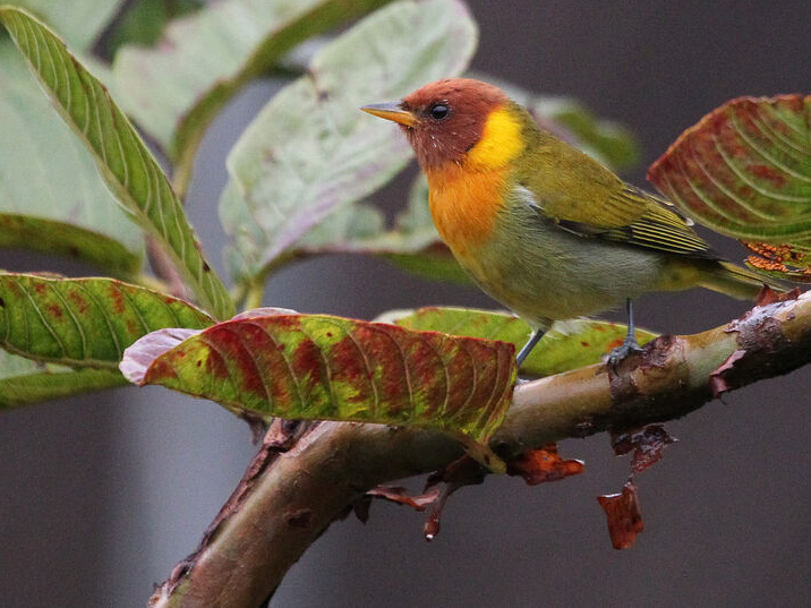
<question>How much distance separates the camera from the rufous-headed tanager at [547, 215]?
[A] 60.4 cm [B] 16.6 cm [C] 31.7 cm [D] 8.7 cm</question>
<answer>[A] 60.4 cm</answer>
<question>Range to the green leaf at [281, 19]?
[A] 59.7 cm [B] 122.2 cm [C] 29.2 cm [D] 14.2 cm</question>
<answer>[A] 59.7 cm</answer>
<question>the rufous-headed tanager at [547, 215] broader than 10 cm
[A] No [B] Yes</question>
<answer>[A] No</answer>
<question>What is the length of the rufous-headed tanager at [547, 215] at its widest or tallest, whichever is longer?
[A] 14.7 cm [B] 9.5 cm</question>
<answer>[A] 14.7 cm</answer>
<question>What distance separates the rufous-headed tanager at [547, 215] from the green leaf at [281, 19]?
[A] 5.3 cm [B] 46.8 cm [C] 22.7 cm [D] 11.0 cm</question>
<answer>[D] 11.0 cm</answer>
